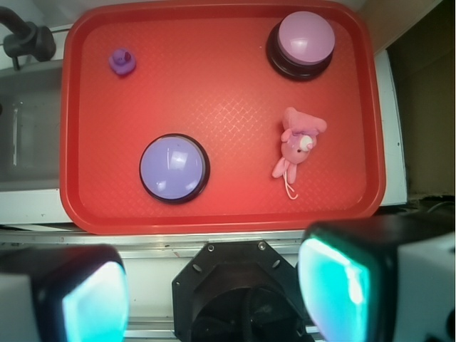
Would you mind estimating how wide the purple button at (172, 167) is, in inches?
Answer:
3.2 inches
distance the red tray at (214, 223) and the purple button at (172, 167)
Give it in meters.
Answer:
0.083 meters
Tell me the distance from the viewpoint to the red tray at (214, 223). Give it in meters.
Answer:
0.283 meters
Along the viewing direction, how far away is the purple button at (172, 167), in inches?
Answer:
10.7 inches
